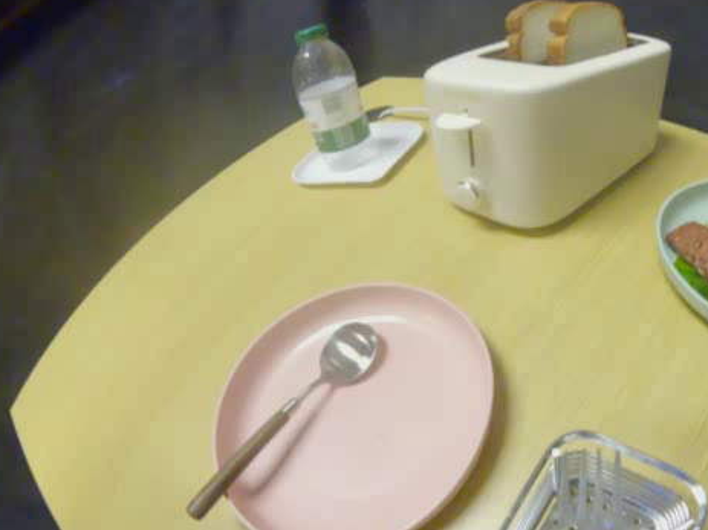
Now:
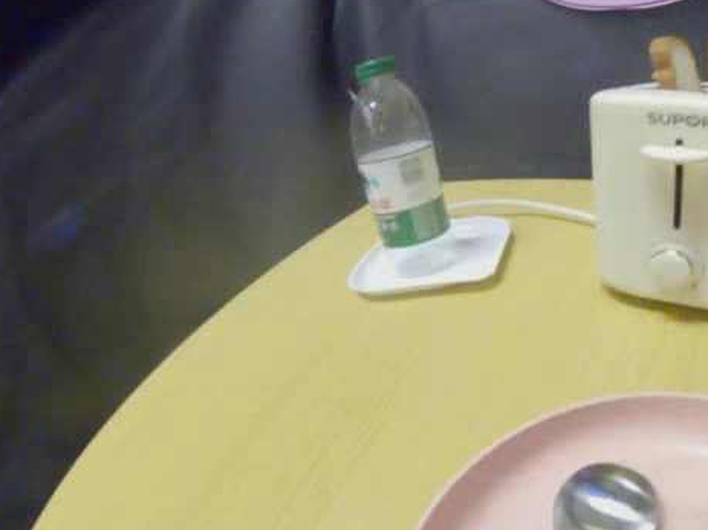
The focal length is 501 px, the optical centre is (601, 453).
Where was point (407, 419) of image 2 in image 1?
[285, 284]
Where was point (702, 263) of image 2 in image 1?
[489, 193]
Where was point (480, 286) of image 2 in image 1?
[373, 185]
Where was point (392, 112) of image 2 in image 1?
[320, 62]
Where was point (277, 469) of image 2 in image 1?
[209, 310]
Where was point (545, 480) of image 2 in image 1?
[327, 333]
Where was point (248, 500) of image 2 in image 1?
[190, 329]
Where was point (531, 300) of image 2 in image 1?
[400, 200]
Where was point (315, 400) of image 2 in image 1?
[243, 265]
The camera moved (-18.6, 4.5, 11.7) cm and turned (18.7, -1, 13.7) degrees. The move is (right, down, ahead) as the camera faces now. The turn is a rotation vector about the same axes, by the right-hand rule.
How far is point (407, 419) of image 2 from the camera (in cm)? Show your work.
Match in image 1: (285, 284)
Lens distortion: too large to triangulate
Depth ≈ 28.2 cm
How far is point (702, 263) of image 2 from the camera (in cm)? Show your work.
Match in image 1: (489, 193)
Lens distortion: too large to triangulate
Depth ≈ 28.8 cm
